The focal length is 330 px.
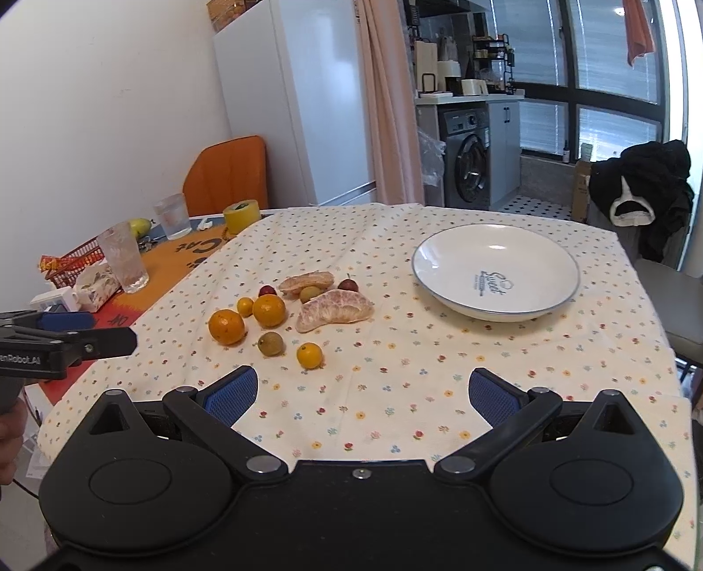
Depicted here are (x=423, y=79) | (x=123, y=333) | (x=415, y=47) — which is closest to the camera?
(x=123, y=333)

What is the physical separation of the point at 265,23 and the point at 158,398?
3.917 ft

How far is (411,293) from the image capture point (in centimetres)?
40.1

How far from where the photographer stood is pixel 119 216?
1112 mm

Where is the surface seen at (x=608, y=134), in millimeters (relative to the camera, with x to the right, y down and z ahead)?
(2010, -1212, 1802)

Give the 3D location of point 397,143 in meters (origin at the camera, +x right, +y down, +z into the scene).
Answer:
(0.192, -0.597, 1.293)

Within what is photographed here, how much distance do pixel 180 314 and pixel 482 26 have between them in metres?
3.10

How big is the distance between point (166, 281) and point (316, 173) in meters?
0.74

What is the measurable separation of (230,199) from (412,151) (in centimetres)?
80.9

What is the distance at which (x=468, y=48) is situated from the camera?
2.15m

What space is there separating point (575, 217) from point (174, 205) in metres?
2.51

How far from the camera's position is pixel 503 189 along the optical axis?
2296 millimetres

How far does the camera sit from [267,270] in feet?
1.65

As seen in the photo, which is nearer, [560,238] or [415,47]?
[560,238]

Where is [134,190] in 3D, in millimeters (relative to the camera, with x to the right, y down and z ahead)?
(-919, -401, 1134)

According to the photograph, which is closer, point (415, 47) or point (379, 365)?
point (379, 365)

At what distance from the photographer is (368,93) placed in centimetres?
116.6

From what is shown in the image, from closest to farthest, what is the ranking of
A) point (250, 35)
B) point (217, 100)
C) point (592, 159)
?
1. point (250, 35)
2. point (217, 100)
3. point (592, 159)

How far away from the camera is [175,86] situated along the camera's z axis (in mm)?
1098

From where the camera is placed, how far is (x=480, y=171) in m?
1.94

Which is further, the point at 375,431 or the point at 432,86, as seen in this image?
the point at 432,86

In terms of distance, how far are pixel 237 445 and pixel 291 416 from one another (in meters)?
0.23

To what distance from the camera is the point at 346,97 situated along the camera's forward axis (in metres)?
1.12
